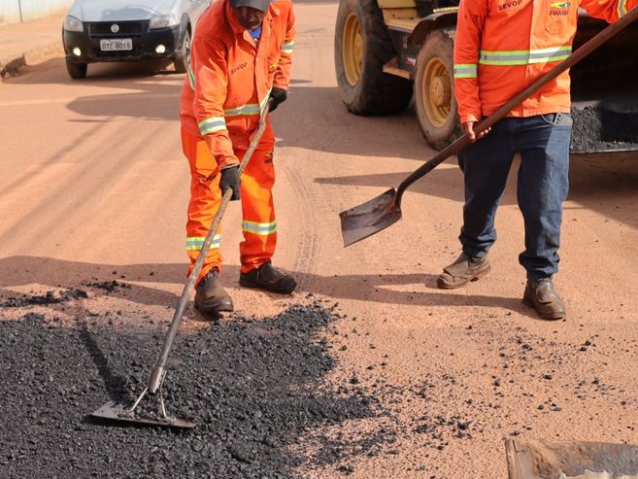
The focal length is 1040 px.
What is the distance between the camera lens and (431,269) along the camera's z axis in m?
6.43

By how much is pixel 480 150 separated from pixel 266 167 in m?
1.16

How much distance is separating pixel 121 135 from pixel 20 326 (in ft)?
19.5

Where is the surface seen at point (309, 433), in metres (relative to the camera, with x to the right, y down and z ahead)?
(-0.04, 0.81, 4.29)

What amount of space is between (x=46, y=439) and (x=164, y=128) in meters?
7.63

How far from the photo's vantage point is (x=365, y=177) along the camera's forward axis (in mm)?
8742

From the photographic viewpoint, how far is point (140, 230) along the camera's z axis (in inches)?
293

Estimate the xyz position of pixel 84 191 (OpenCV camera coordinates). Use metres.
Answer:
(-1.95, -0.39, 8.61)

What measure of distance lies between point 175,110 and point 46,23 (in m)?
14.8

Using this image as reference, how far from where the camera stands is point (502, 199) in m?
8.19

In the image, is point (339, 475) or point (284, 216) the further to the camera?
point (284, 216)

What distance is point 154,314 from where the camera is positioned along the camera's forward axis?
570 centimetres

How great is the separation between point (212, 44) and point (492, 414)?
92.0 inches

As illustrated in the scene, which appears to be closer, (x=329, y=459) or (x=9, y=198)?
(x=329, y=459)

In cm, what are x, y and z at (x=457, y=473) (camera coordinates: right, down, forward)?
(53, 90, 395)

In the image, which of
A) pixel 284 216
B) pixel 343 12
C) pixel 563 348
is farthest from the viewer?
pixel 343 12

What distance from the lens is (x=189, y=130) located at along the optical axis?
5573mm

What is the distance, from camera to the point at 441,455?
4.11 m

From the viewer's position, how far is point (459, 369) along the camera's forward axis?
4.91 m

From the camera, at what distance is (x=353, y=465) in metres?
4.02

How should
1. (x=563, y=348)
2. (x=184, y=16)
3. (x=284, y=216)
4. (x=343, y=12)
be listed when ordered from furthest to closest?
(x=184, y=16) > (x=343, y=12) > (x=284, y=216) > (x=563, y=348)

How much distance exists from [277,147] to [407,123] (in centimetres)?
163

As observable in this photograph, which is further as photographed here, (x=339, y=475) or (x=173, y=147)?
(x=173, y=147)
